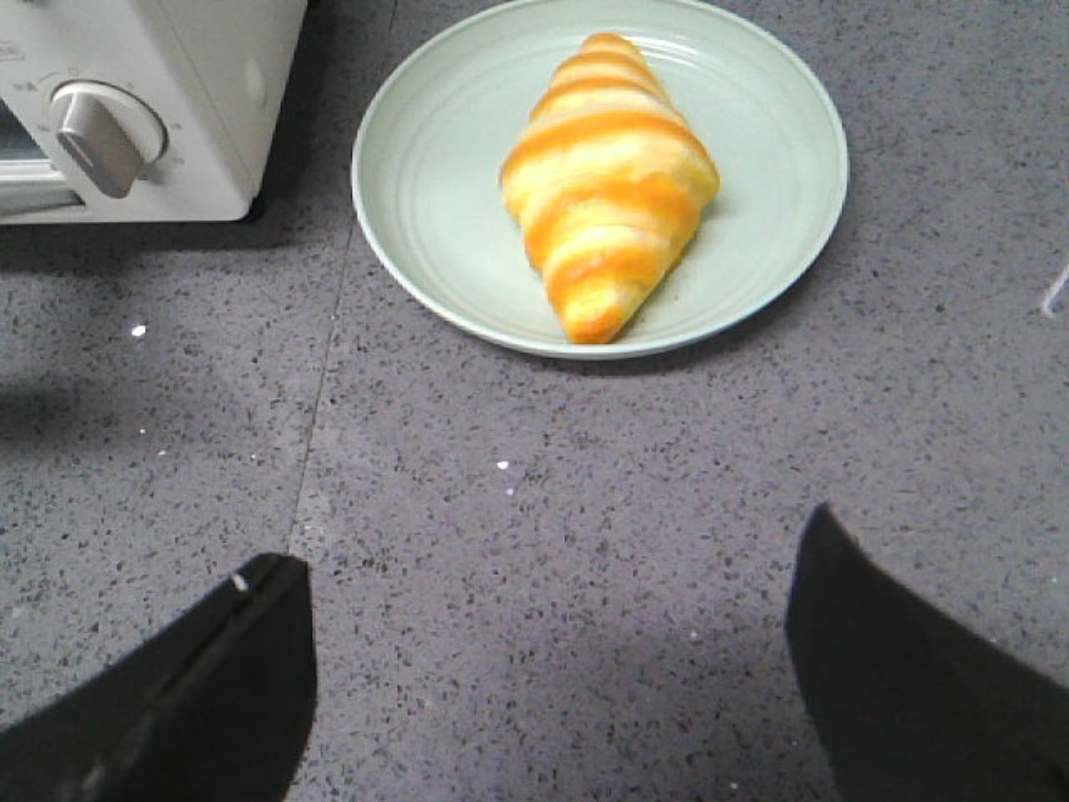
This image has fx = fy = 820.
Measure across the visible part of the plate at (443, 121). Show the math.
Actual size: about 19.2 cm
Edge pixels: (353, 179), (847, 179)
Size in the image = 847 - 353 = 494 px
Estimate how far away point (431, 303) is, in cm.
29.8
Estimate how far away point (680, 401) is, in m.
0.302
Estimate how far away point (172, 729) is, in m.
0.078
